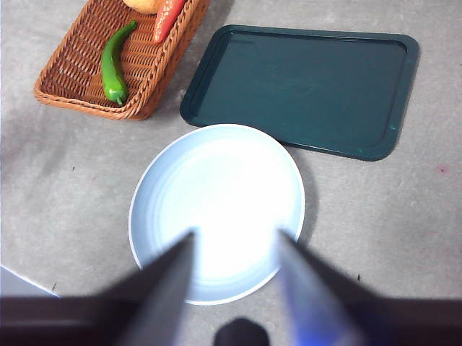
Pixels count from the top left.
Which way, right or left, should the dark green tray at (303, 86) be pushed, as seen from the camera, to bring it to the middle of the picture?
Left
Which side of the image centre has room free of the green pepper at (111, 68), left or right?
Right
